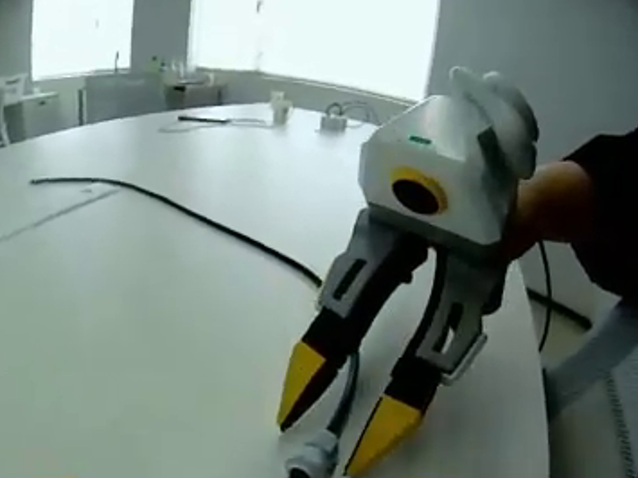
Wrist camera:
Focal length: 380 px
Looking through the camera, point column 421, row 281 is about 41 centimetres away.
Seen from the camera, the gland located at column 310, row 459 lies at a depth of 16 centimetres.
From where the picture was taken, point column 437, row 344 is about 18 centimetres away.
The gland located at column 310, row 459 and point column 308, row 53 sit about 276 centimetres from each other.
